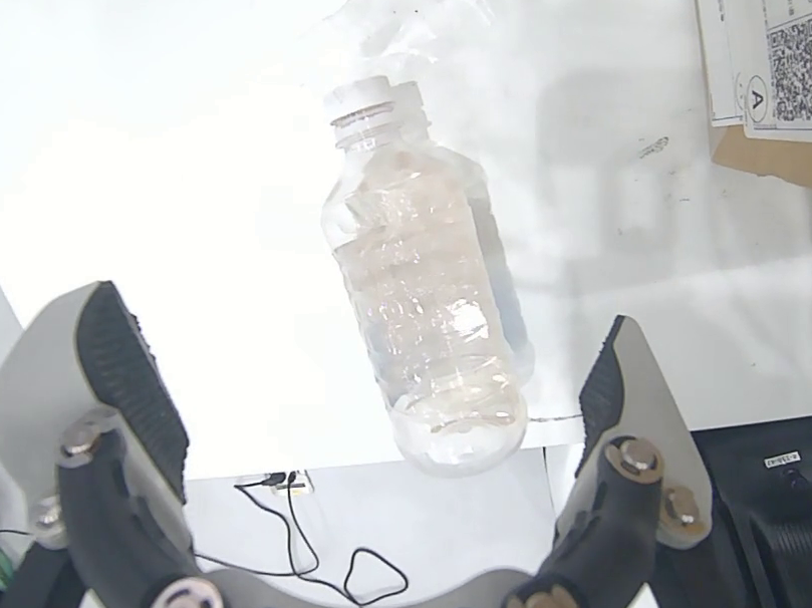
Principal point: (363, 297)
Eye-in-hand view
Give the 3D coordinates of the bottle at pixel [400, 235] relative to the camera origin, in centimetres, with the axis convention x forward, y right, z down.
Answer:
(20.4, 1.3, -2.6)
